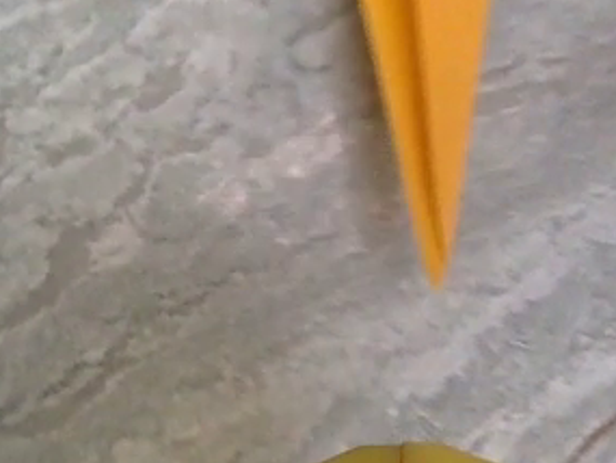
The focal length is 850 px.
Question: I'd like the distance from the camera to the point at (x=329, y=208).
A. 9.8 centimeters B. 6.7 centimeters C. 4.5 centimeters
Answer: A

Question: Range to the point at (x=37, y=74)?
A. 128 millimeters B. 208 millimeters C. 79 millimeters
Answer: C

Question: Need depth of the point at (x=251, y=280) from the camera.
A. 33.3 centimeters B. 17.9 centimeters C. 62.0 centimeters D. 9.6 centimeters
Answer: D

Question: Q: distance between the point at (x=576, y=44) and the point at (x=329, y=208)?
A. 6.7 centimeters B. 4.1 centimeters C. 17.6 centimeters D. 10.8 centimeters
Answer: B

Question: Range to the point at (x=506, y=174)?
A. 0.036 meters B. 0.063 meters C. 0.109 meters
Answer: C

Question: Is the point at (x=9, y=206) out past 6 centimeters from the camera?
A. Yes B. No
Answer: A

